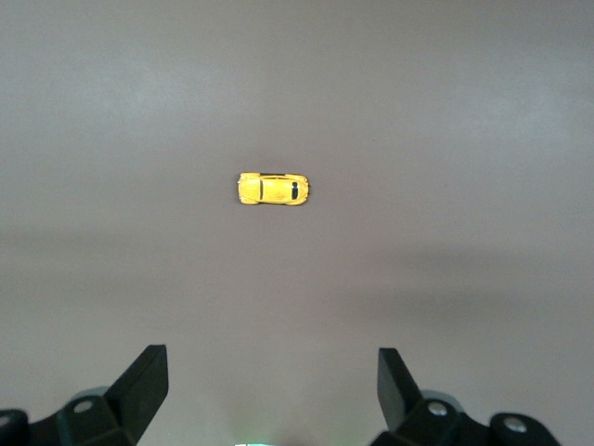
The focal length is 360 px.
what depth is the point at (65, 85) at
Measure in m.
0.53

Say the depth of the point at (17, 111). Measure in m.
0.54

the depth at the yellow beetle car at (273, 190) (m)?
0.53

Is the gap between the camera and the point at (489, 86) smaller than 0.4 metres? Yes or no?
No.

what depth is the counter at (445, 112) at
Measure in m.
0.53

How far from the camera would you say the point at (146, 81) is (m)?
0.53

Distance of the point at (565, 290) from the lens (m)?
0.59

